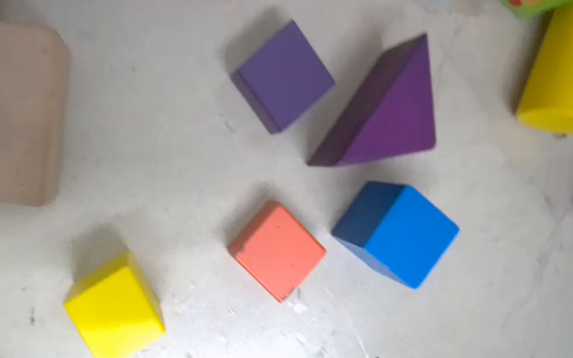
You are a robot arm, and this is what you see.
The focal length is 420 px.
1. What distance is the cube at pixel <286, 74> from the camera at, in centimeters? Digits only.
18.0
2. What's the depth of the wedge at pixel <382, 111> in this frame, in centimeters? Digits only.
18.0
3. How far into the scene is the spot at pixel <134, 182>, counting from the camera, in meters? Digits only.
0.175
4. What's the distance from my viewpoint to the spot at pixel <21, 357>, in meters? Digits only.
0.160
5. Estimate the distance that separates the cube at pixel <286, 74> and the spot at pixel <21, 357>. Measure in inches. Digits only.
6.4
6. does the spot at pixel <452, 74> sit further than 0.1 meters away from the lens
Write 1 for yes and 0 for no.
1
